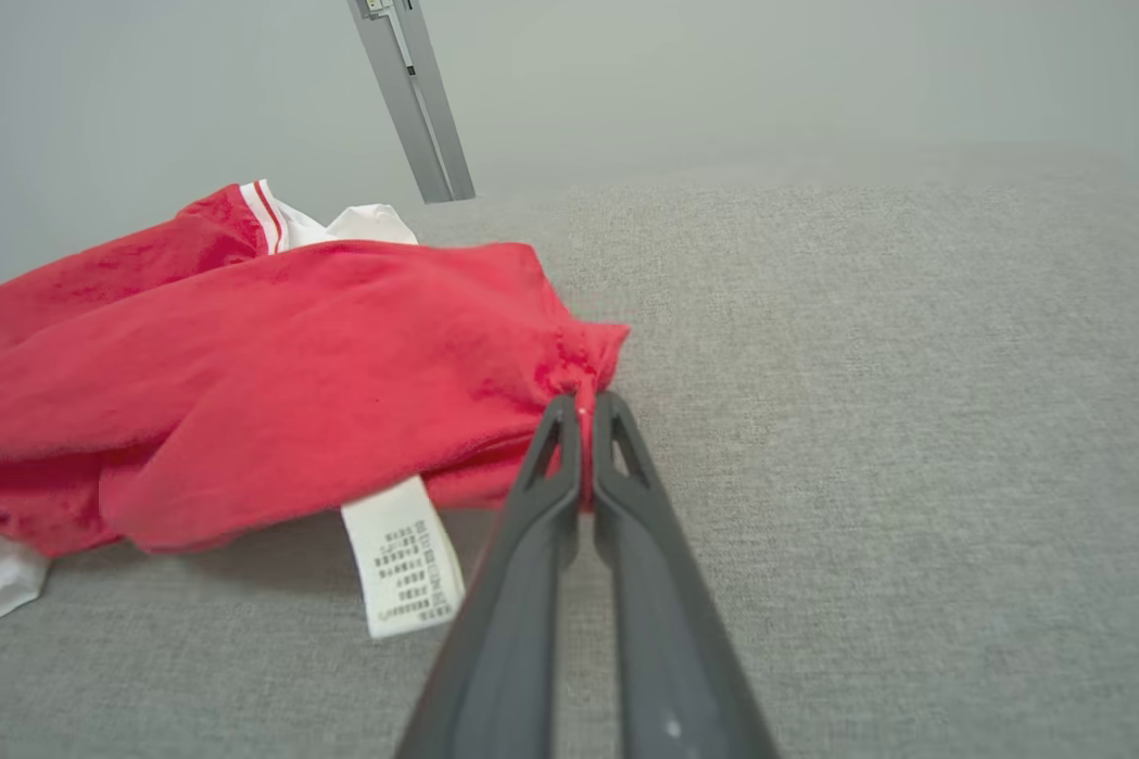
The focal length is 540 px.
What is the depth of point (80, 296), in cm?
23.8
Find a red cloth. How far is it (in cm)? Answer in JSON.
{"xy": [189, 388], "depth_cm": 16.3}
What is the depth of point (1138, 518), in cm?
15.1
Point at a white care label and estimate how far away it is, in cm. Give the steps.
Pixel: (406, 556)
Edges: (389, 488), (421, 628)
Size in the image = sqrt((421 - 389)**2 + (628 - 488)**2) = 144 px
Physical size ~ 3.3 cm
Distance = focal length * physical size / size in the image = 540 * 3.3 / 144 = 12.4 cm
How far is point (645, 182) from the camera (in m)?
0.38
